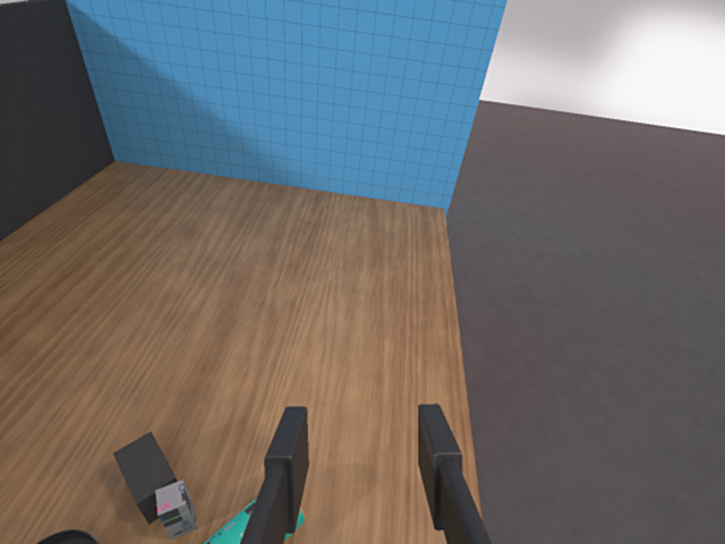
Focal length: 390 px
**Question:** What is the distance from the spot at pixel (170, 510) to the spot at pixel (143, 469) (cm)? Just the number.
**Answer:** 6.5

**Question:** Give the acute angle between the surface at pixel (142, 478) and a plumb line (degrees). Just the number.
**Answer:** 90

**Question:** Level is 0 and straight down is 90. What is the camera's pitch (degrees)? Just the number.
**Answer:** 39

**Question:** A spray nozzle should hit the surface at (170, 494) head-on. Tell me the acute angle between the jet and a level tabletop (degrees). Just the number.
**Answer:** 90

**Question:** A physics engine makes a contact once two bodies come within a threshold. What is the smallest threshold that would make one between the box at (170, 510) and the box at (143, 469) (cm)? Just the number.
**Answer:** 0.6

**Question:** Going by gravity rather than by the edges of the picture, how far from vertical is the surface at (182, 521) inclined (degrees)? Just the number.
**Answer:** 0

